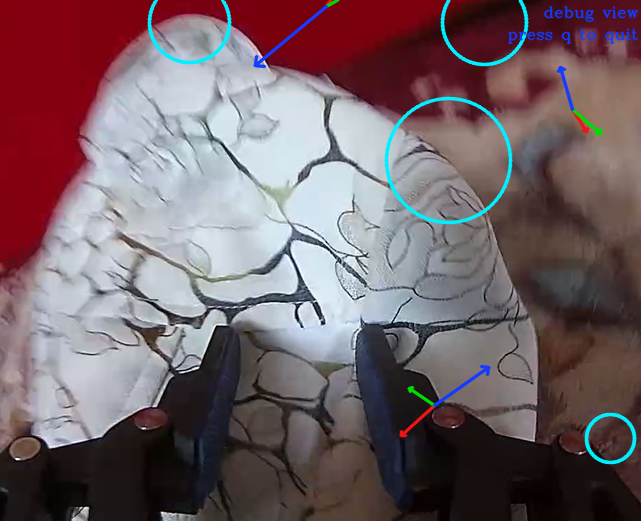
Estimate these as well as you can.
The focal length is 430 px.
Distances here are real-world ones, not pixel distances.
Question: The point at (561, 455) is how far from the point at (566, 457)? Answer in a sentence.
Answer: In the real scene, the point at (566, 457) and the point at (561, 455) are separated by 0.1 cm, point to point.

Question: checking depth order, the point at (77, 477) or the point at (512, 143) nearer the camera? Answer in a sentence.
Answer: Comparing how far the point at (77, 477) and the point at (512, 143) are from the camera, the nearer is the point at (77, 477).

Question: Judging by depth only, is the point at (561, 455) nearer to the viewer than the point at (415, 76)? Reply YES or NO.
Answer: YES

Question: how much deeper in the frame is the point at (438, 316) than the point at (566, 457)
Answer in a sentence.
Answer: Depth-wise, the point at (438, 316) exceeds the point at (566, 457) by 5.2 cm.

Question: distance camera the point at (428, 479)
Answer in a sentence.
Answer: The distance from the camera to the point at (428, 479) is 7.1 cm.

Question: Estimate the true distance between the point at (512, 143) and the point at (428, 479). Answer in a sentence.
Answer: Going straight from the point at (512, 143) to the point at (428, 479) covers 18.6 cm.

